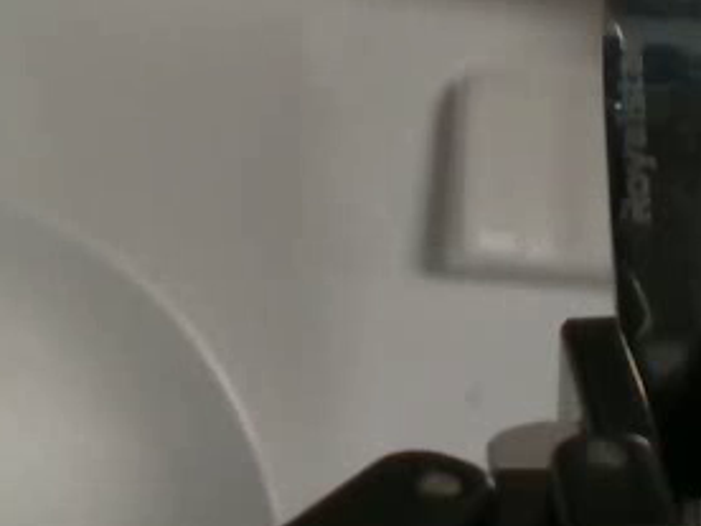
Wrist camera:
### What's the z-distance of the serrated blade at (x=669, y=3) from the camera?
17.2 cm

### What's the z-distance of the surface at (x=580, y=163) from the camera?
33.9 cm

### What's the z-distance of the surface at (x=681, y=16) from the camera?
17.1 cm

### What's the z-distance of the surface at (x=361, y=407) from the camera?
34.8 cm

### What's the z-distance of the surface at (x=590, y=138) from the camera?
33.9 cm

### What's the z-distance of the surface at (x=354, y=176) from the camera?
35.2 cm

